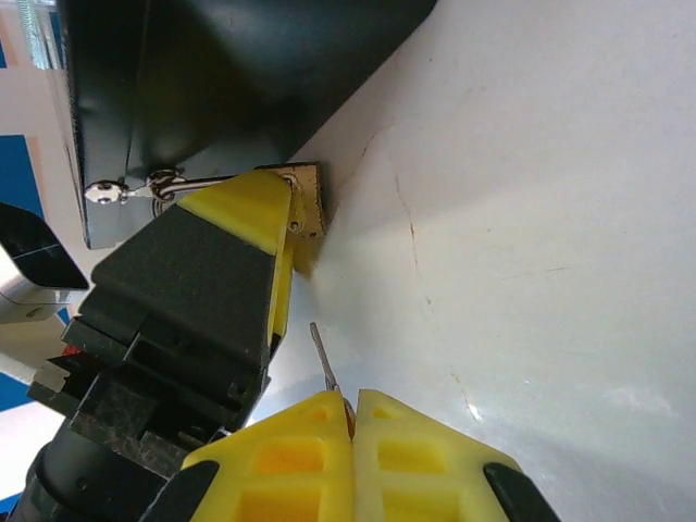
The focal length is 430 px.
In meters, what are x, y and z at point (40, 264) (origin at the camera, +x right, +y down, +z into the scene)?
(-0.120, 0.001, 0.167)

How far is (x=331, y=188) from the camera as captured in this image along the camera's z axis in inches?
6.75

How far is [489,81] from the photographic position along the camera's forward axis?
101 millimetres

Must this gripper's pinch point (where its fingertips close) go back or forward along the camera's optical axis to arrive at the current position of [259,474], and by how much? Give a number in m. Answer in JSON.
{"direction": "back", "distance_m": 0.033}

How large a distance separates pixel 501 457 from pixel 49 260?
0.612 feet

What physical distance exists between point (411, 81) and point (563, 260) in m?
0.066

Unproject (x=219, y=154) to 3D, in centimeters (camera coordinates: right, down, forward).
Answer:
(-4.9, -4.1, 16.5)

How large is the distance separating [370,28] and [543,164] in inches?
2.25

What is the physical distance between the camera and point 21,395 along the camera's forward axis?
2.076 feet

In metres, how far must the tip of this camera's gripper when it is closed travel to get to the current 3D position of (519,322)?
0.049

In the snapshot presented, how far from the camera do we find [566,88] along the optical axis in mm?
86

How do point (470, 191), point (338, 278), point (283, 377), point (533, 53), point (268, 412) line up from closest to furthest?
point (533, 53) → point (470, 191) → point (338, 278) → point (283, 377) → point (268, 412)

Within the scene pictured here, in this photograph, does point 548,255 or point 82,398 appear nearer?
point 548,255

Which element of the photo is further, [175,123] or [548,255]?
[175,123]

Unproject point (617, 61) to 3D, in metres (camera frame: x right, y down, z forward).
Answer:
(0.050, -0.037, 0.078)

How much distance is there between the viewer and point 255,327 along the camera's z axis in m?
0.128

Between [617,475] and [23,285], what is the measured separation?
18.9cm

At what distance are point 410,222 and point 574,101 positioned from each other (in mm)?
60

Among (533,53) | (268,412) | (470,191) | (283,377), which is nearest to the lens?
(533,53)

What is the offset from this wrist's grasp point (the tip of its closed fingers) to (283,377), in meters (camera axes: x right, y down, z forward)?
(-0.040, 0.039, 0.172)

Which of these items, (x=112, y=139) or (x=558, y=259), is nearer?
(x=558, y=259)

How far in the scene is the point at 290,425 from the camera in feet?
0.246

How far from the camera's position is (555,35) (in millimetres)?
86

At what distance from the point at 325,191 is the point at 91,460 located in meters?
0.126

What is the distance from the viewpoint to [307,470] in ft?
0.237

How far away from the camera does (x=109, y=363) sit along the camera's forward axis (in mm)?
134

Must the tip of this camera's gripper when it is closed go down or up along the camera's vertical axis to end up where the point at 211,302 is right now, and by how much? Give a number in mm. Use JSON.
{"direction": "up", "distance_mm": 21}
